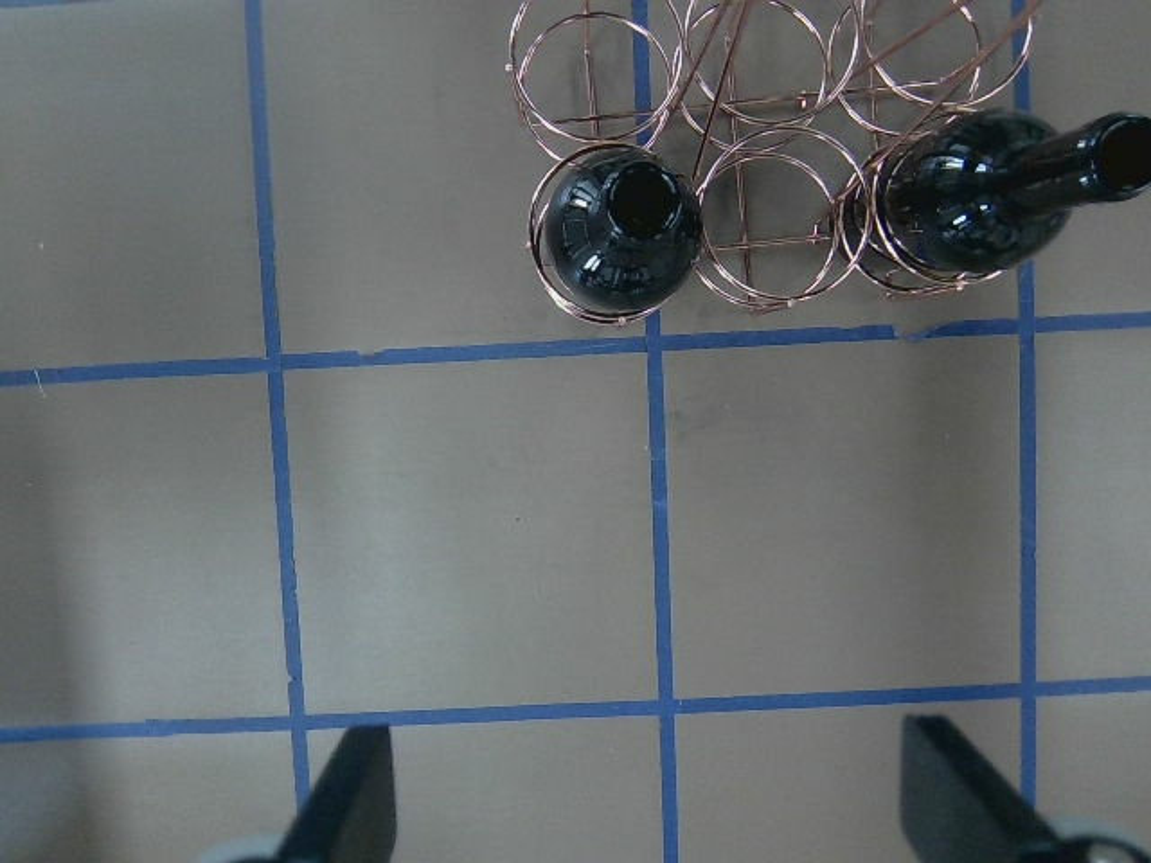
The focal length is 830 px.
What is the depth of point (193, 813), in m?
0.557
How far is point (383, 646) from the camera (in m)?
0.547
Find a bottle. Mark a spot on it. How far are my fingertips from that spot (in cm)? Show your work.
Where the fingertips would meet: at (642, 738), depth: about 16.0 cm
Bottle: at (621, 225), depth: about 27.7 cm
Ahead = object depth - fingertip depth = 27.7 - 16.0 = 11.7 cm
Right of the fingertips: about 0.1 cm
Down from the fingertips: about -12.7 cm
Straight-line distance = sqrt(ahead^2 + right^2 + down^2) = sqrt(11.7^2 + 0.1^2 + (-12.7)^2) = 17.3 cm
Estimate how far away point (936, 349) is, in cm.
53.0
